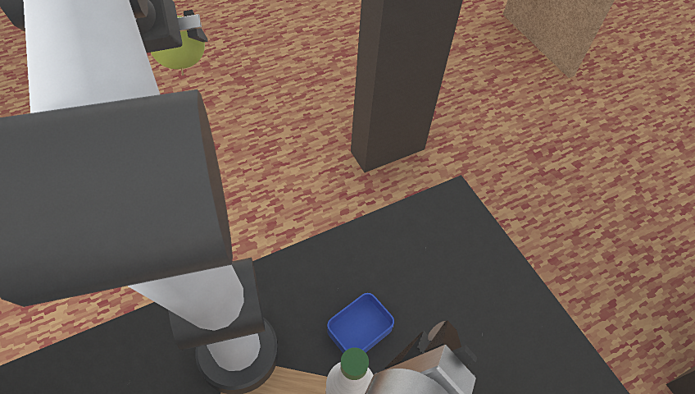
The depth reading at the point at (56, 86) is 26cm.
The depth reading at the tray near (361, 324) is 81cm.
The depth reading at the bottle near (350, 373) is 55cm.
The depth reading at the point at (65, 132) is 22cm.
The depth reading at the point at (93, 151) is 22cm.
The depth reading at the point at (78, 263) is 22cm.
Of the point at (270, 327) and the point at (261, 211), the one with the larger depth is the point at (261, 211).
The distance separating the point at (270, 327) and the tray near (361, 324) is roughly 14cm.
